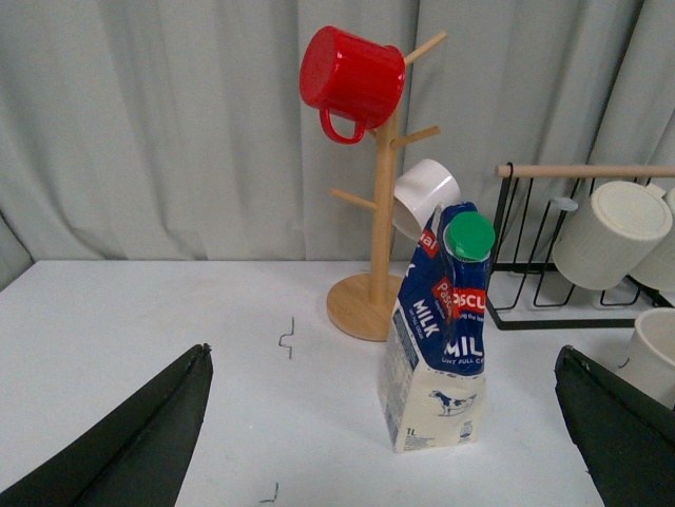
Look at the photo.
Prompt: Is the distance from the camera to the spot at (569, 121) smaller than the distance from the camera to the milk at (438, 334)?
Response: no

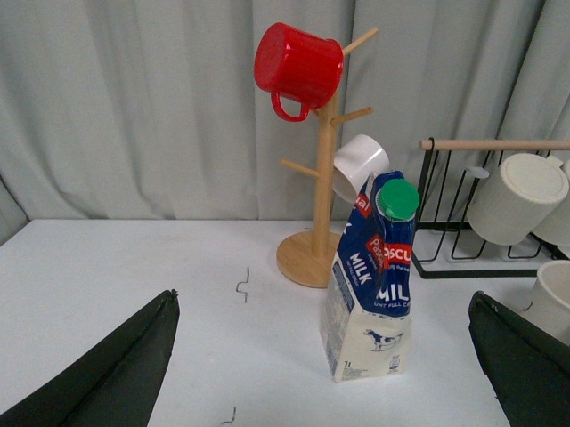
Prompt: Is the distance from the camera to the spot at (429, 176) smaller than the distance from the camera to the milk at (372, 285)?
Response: no

